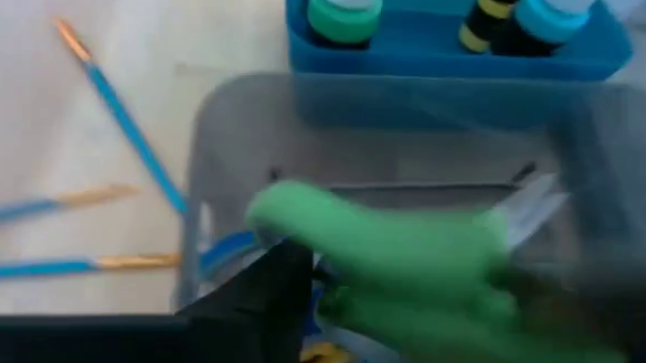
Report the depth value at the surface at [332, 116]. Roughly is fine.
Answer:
201 mm
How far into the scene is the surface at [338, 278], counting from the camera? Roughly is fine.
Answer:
87 mm
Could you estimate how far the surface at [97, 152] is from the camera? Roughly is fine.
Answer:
194 mm
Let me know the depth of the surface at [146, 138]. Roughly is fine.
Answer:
201 mm
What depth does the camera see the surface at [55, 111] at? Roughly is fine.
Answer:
202 mm
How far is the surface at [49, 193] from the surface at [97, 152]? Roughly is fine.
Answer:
30 mm
